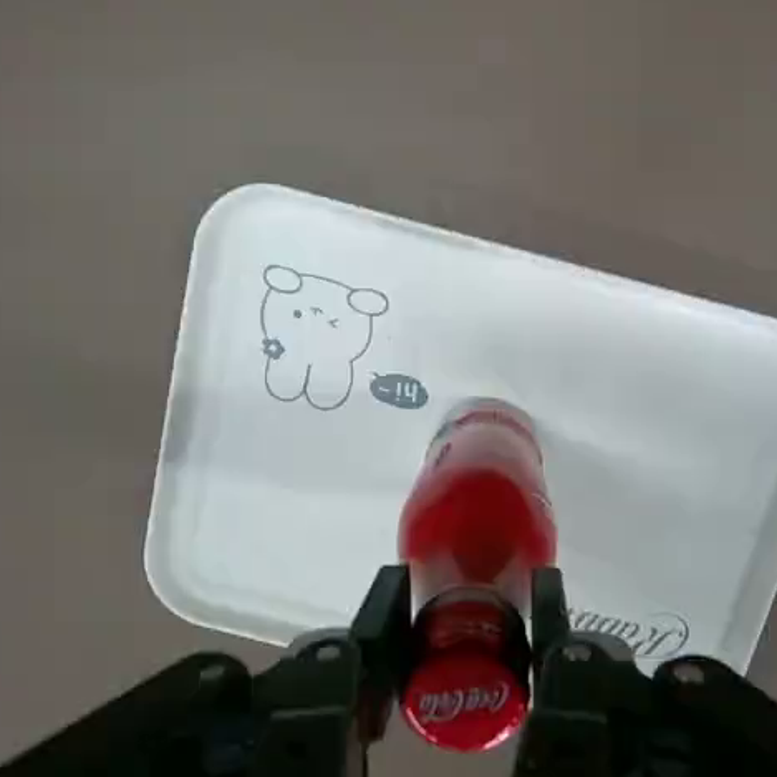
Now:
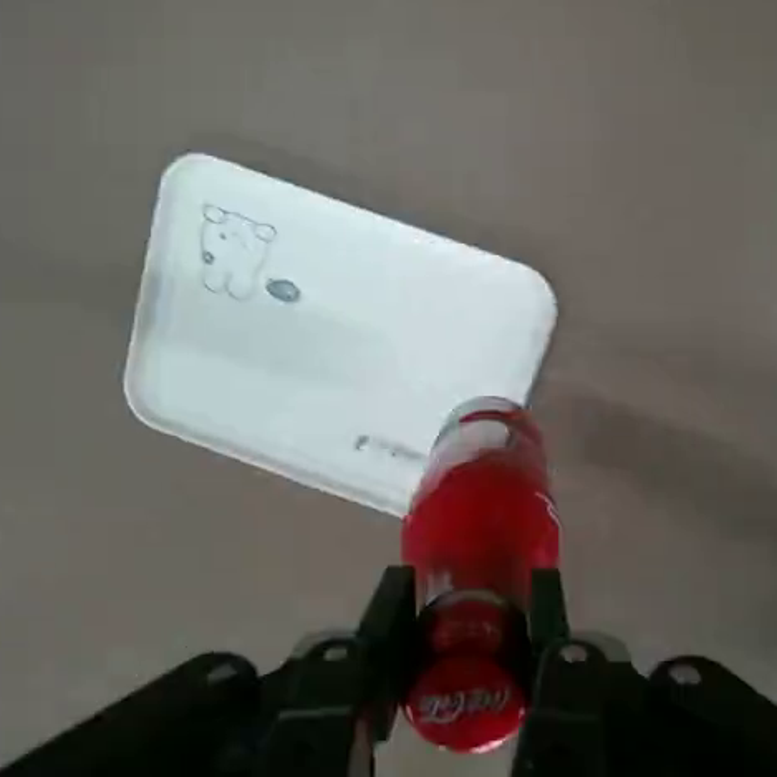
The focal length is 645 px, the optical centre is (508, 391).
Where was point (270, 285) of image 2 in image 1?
[376, 384]
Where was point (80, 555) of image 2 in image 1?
out of view
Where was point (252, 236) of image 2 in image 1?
[346, 309]
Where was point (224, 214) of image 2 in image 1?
[299, 278]
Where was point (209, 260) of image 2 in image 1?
[275, 353]
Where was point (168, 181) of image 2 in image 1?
[206, 232]
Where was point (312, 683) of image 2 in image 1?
on the gripper
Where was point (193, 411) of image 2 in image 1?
[256, 588]
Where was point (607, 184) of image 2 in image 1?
out of view
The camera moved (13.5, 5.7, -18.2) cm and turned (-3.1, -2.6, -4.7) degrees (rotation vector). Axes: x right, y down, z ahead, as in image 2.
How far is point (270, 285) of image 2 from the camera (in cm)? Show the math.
Same point in image 1: (376, 384)
Lens distortion: small
With the camera's turn undone = (376, 384) rotated by (3.1, 2.6, 4.7) degrees = (408, 340)
Shift in x = 408 - 270 = 138 px
Pixels from centre = 408 - 508 = -100 px
Depth = (focal length · move right - pixels from centre · move ahead) / shift = (645 · 13.5 - (-100) · (-18.2)) / 138 = (8707.5 - 1820) / 138 = 6887.5 / 138 = 49.9 cm
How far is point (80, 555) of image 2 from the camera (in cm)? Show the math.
Same point in image 1: out of view, so can't triangulate
Depth ≈ 56.6 cm
